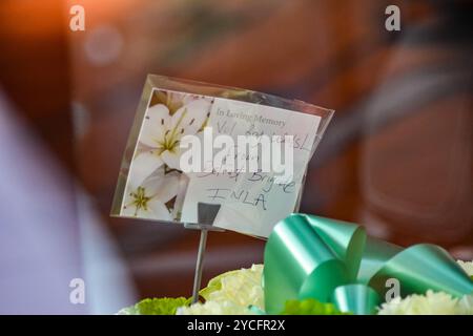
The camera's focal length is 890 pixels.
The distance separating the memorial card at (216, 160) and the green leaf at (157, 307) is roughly 9 cm.
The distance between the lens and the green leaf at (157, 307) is 46 cm.
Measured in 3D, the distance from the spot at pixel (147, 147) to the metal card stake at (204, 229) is 6 cm.
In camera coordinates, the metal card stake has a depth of 49 cm.
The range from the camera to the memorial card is 48 cm.
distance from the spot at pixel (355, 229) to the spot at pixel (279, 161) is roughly 8 cm
